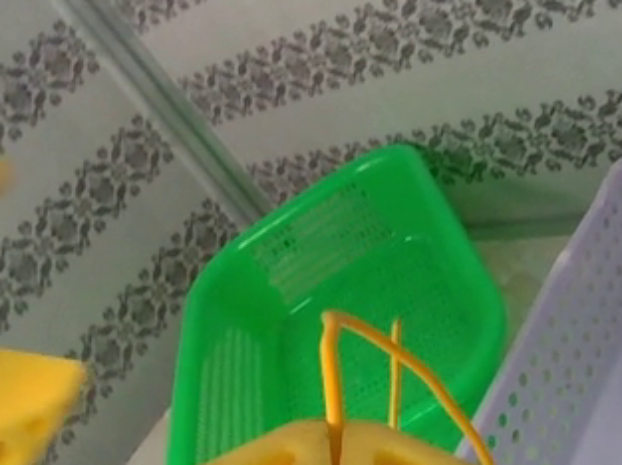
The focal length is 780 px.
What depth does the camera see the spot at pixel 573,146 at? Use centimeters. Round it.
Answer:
Approximately 64 cm.
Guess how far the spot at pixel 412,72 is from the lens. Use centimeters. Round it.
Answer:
68 cm or so.
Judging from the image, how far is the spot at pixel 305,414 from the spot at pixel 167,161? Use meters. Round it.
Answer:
0.38 m or so.
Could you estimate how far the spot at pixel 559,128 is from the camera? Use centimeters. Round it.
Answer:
The spot at pixel 559,128 sits about 63 cm away.
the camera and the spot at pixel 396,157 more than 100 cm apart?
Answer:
No
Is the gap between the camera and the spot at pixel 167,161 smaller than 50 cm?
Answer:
No
